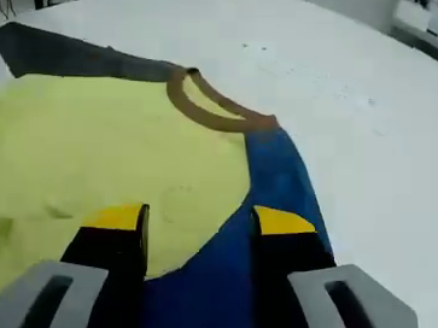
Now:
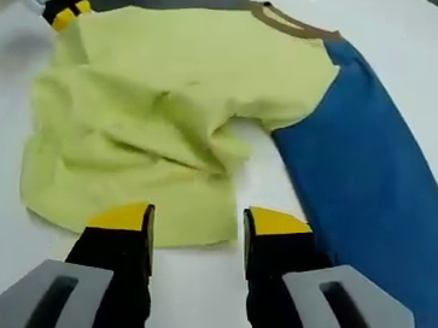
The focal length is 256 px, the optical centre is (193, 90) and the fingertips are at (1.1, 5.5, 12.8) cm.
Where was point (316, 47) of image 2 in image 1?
[235, 146]
